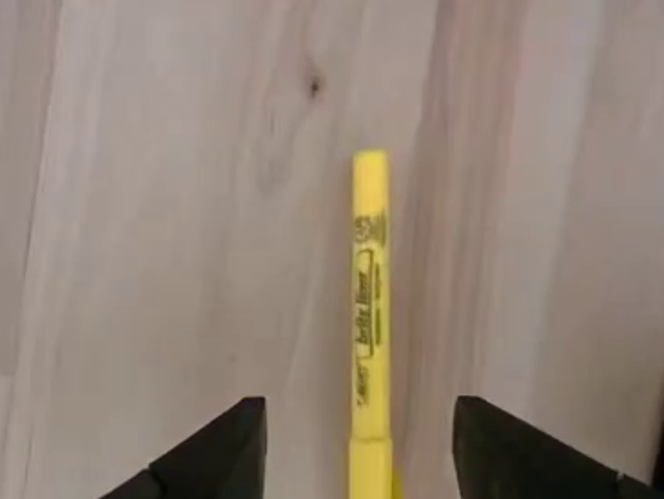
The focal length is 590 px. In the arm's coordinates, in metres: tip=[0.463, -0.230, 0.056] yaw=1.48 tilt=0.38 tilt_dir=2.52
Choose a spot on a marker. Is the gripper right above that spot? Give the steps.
Marker: at (365, 389)
Where the gripper would land: (285, 385)
Gap right in the picture ≈ 0.018 m
Gap up in the picture ≈ 0.000 m
Picture right, in the arm's axes = (cos(yaw), sin(yaw)) = (cos(1.48), sin(1.48)) = (0.091, 0.996)
Picture up, in the arm's axes = (-sin(yaw), cos(yaw)) = (-0.996, 0.091)
Move = gap right · picture right + gap up · picture up = 0.018 · (0.091, 0.996) + 0.000 · (-0.996, 0.091) = (0.002, 0.018) m
New position = tip + move = (0.463, -0.230) + (0.002, 0.018) = (0.465, -0.212) m
Length of the move = √(0.002² + 0.018²) = 0.018 m
Lined up (within 0.02 m)? 0.018 < 0.02, so yes
